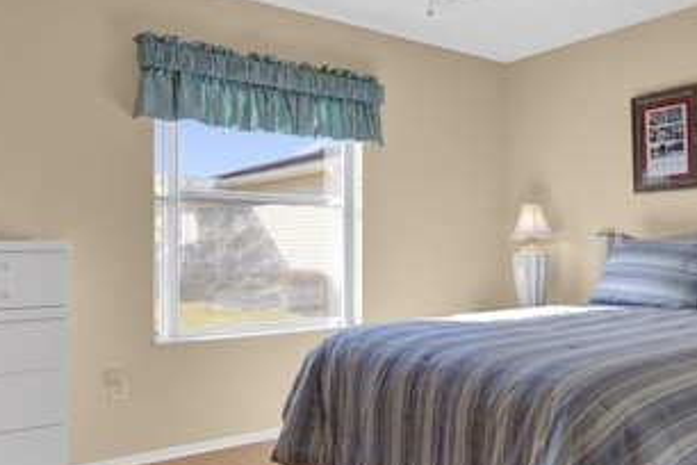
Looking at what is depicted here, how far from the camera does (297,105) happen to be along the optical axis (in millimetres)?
3824

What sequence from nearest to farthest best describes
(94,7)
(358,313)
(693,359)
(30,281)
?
(693,359) < (30,281) < (94,7) < (358,313)

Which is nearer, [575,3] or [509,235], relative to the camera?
[575,3]

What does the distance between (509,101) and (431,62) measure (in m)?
0.70

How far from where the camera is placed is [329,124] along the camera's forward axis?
12.8 ft

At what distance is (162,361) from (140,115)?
1.20 meters

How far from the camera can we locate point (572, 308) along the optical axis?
125 inches

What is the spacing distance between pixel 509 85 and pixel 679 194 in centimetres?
165

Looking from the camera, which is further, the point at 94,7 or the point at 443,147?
the point at 443,147

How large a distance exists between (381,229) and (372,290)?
0.38 m

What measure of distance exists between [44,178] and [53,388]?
0.96 meters

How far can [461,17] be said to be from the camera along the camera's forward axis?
390cm

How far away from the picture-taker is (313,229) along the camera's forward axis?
13.3 feet

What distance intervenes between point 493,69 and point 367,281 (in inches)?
70.6

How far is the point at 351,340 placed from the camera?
2.52m

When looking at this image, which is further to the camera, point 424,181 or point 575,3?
point 424,181

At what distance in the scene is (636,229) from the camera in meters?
3.72

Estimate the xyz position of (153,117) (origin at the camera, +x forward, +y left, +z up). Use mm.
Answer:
(3517, 885, 546)

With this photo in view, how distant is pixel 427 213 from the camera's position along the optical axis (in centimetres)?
434

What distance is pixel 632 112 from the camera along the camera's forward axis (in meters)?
3.74

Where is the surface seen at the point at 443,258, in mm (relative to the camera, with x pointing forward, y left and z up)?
(4398, -644, -174)

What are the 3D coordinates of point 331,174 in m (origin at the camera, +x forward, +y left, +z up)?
(4.14, 0.07, 0.34)

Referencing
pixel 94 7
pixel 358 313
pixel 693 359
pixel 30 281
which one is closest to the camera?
pixel 693 359
